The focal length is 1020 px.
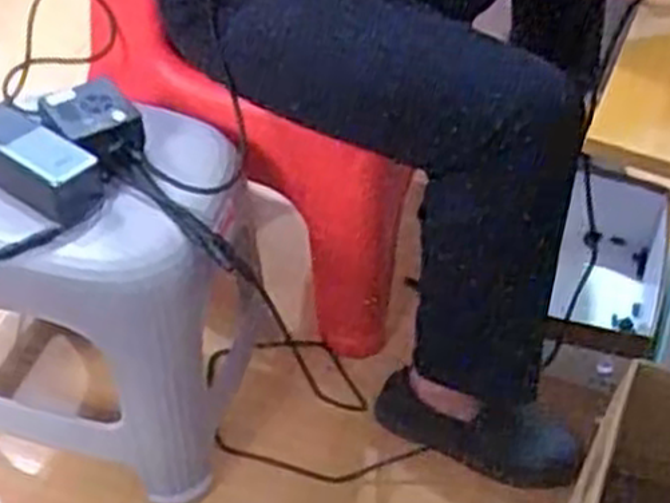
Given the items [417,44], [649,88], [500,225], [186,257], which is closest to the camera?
[649,88]

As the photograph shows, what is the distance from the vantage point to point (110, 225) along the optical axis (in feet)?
3.263

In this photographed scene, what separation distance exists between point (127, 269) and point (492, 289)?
46.7cm

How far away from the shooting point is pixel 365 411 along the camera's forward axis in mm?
1171

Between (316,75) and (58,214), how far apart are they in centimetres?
31.4

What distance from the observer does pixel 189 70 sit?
3.787 feet

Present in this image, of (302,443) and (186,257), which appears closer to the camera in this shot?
(186,257)

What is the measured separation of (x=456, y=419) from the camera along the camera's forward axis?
1.164 metres

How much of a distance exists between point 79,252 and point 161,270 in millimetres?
76

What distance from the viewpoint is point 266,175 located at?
118.2 centimetres

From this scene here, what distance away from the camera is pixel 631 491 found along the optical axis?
3.367 ft

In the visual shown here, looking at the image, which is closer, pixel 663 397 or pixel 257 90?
pixel 663 397

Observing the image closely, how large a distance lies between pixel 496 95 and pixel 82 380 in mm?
615

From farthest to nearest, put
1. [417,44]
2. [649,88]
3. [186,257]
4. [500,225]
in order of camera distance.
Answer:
1. [500,225]
2. [417,44]
3. [186,257]
4. [649,88]

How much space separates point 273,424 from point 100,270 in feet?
1.081

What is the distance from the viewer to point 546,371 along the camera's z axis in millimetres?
1200

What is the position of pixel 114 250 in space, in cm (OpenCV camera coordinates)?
(-20.2, 0.0, 93.9)

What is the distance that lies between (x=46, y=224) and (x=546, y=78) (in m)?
0.495

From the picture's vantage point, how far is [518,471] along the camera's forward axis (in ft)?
3.751

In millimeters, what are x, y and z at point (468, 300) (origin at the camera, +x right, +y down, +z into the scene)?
(161, 59, 1226)

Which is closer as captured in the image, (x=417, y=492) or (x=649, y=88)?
(x=649, y=88)

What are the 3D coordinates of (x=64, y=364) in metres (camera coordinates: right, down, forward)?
(-0.333, 0.140, 1.261)

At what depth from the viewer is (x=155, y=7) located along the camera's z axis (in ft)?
3.882
